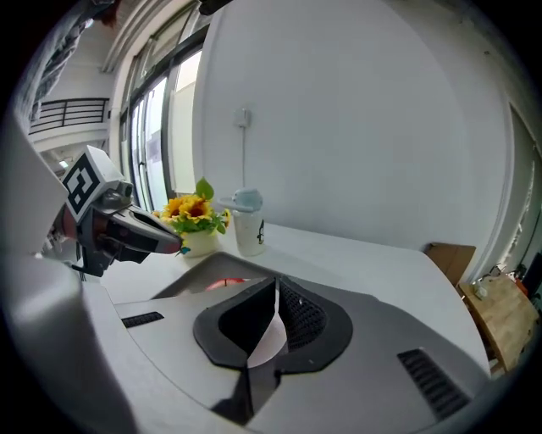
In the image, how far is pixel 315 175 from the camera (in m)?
0.54

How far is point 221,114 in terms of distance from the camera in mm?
570

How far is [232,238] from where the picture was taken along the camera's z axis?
43.3cm

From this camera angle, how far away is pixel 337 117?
42.6cm

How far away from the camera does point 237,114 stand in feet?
1.78

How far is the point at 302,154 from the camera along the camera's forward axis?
20.71 inches

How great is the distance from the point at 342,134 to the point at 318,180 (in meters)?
0.22

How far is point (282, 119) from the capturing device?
50.0 cm

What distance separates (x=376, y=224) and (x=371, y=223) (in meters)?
0.03

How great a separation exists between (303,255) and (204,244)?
285 millimetres

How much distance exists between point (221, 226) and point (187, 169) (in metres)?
1.26

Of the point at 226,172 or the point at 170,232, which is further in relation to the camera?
the point at 226,172

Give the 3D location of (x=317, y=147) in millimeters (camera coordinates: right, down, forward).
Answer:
(180, -291, 497)

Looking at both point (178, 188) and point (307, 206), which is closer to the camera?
point (307, 206)

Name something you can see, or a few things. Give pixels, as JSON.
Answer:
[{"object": "apple", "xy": [221, 280]}]

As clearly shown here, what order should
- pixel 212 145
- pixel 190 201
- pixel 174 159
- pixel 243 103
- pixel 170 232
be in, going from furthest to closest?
pixel 174 159 → pixel 212 145 → pixel 243 103 → pixel 190 201 → pixel 170 232

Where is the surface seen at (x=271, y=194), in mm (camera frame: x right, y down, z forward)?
(-17, -107, 633)

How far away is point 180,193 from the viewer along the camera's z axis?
135.5 centimetres
